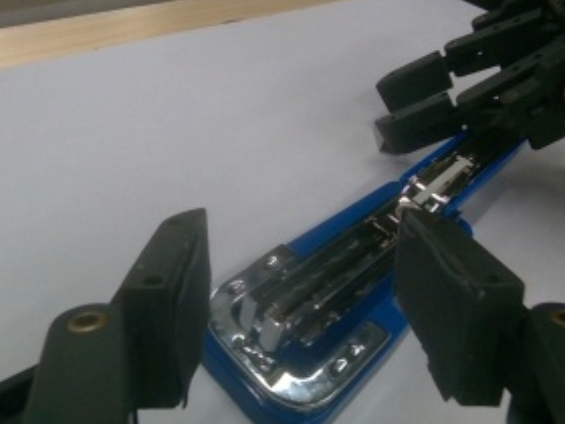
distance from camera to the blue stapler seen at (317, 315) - 0.137 metres
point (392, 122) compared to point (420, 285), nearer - Point (420, 285)
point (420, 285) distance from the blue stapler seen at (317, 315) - 0.056 metres
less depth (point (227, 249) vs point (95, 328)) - Point (95, 328)
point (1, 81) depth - 0.245 metres
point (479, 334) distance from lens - 0.071 metres
